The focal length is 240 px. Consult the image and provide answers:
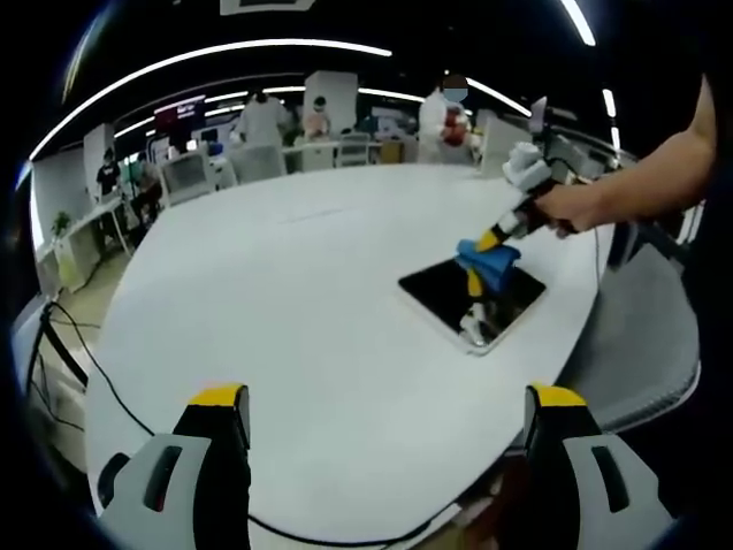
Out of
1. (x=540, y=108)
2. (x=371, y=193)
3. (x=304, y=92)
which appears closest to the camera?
(x=371, y=193)

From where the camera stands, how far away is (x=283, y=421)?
0.184 metres

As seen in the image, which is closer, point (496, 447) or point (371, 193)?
point (496, 447)

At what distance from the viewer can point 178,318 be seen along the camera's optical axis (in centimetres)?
28.3

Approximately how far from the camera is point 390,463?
15.5 centimetres

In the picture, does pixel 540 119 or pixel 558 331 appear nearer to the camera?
pixel 558 331

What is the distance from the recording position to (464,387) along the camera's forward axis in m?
0.214

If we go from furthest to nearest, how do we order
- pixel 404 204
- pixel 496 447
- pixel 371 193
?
1. pixel 371 193
2. pixel 404 204
3. pixel 496 447

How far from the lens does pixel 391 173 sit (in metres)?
1.090

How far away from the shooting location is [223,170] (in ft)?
6.416

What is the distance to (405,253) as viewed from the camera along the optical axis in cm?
43.5

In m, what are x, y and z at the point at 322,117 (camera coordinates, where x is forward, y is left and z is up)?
(3.514, 0.785, 2.683)

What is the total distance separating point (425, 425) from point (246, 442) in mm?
163

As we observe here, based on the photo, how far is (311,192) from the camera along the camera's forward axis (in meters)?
0.783

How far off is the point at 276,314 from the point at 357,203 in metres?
0.463

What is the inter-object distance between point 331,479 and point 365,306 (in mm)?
215

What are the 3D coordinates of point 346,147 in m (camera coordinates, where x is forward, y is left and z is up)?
(2.992, 0.284, 1.722)

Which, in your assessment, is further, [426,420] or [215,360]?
[215,360]

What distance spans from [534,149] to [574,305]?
0.893 feet

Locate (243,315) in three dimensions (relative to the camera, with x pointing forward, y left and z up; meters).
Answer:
(0.296, 0.166, -0.054)

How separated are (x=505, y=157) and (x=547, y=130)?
2.947 feet

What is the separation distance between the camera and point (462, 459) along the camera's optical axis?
15.1 centimetres

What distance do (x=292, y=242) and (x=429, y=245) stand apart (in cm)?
27.1
